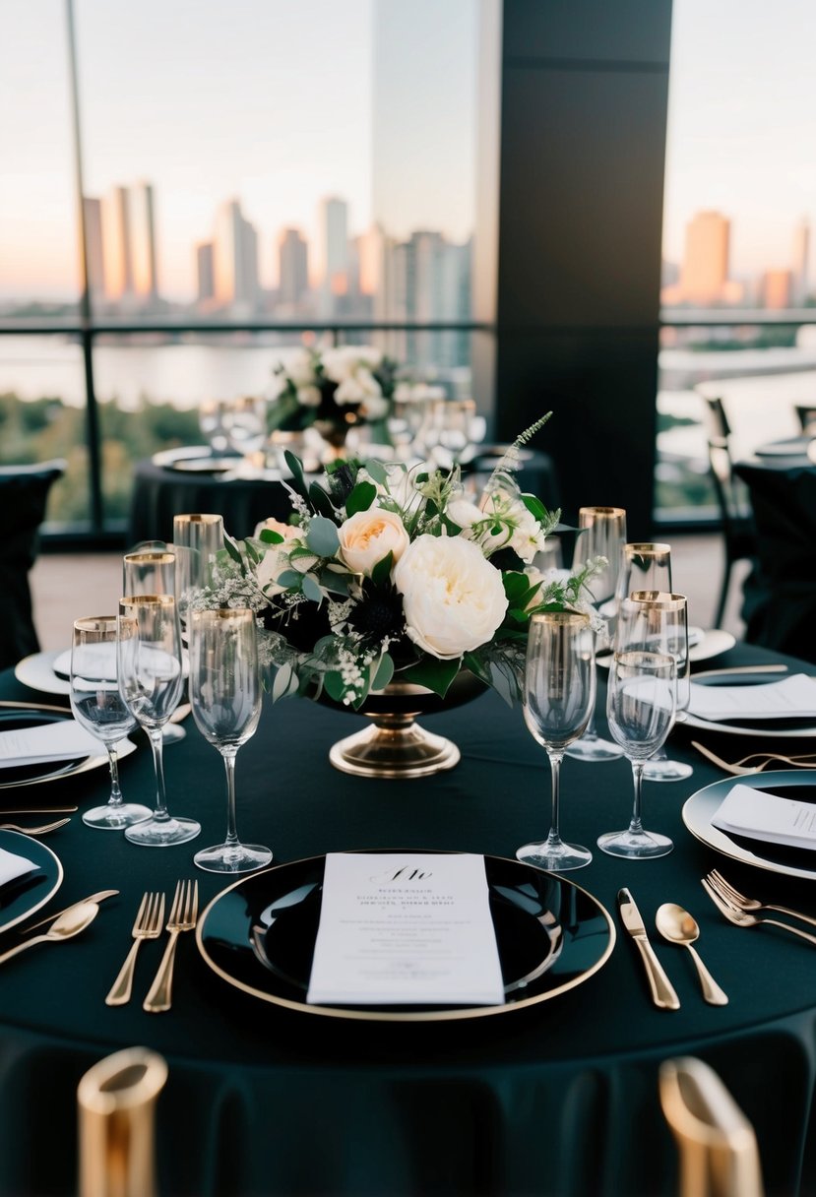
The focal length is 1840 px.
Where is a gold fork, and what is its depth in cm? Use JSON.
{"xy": [175, 928], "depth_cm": 140.2}
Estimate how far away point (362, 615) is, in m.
1.636
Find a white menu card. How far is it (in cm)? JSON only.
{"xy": [405, 931], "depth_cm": 136.1}
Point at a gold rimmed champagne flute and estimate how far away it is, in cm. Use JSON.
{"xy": [227, 716], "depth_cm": 149.1}
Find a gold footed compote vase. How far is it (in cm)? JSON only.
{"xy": [401, 731], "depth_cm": 178.5}
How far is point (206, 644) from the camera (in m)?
1.481
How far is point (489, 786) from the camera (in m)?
1.717
